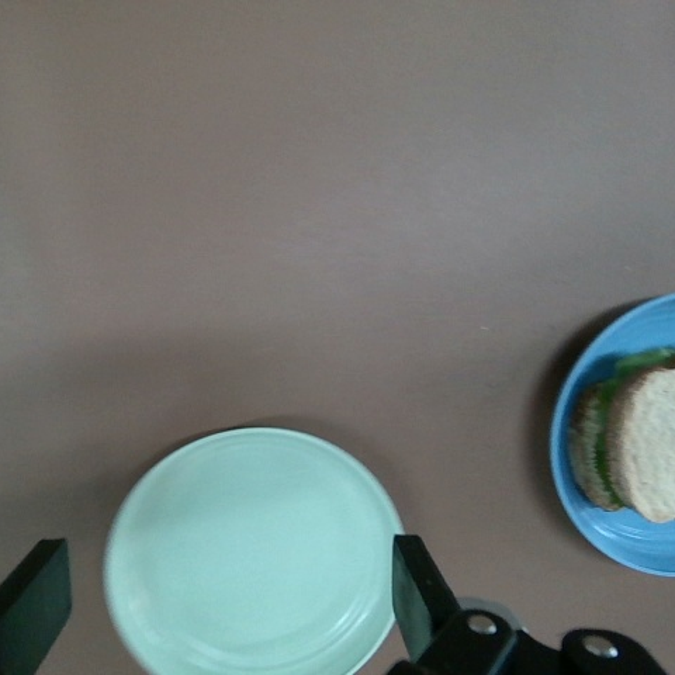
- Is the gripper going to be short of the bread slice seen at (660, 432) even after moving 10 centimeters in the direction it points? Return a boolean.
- True
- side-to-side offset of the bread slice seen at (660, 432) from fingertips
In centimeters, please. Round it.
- 28 centimeters right to line up with the bread slice seen at (660, 432).
